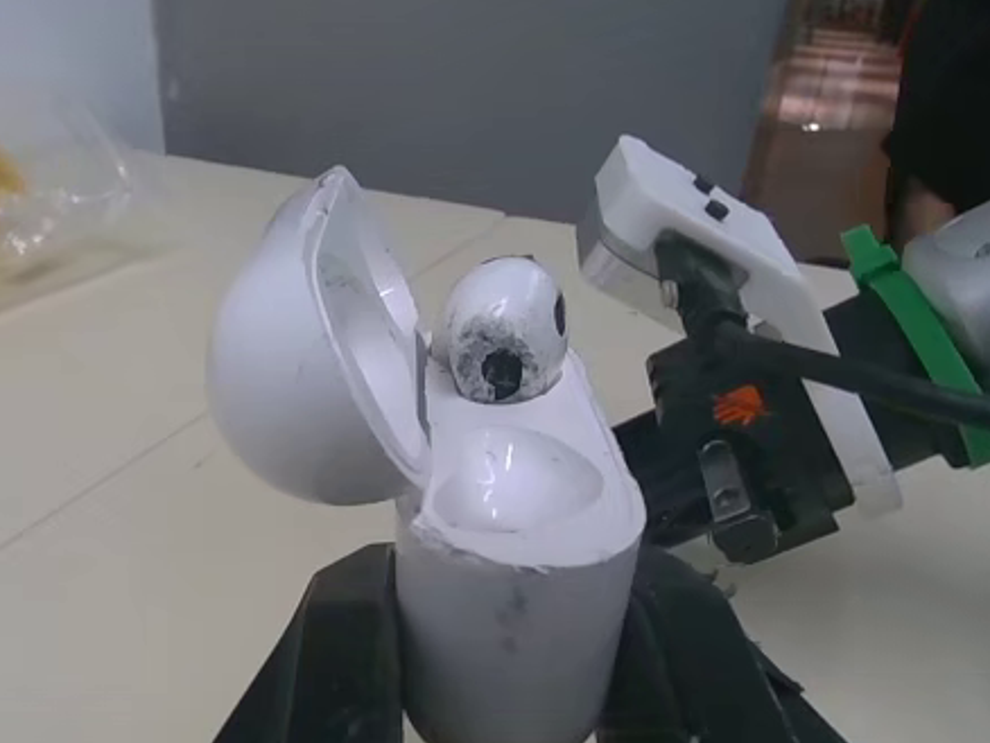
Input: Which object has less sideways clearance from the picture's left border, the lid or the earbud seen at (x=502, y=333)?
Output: The lid.
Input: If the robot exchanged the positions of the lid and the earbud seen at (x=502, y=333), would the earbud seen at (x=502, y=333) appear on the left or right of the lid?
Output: Left.
